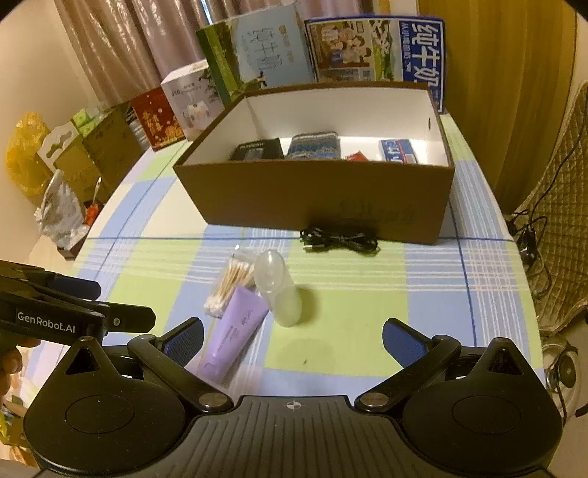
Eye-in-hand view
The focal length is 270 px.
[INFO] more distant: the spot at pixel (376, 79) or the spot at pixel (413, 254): the spot at pixel (376, 79)
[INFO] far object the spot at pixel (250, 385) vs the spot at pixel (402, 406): the spot at pixel (250, 385)
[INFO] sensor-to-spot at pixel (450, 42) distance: 41.4cm
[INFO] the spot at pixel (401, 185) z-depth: 25.8cm
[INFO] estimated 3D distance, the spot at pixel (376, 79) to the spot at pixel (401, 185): 37.6cm
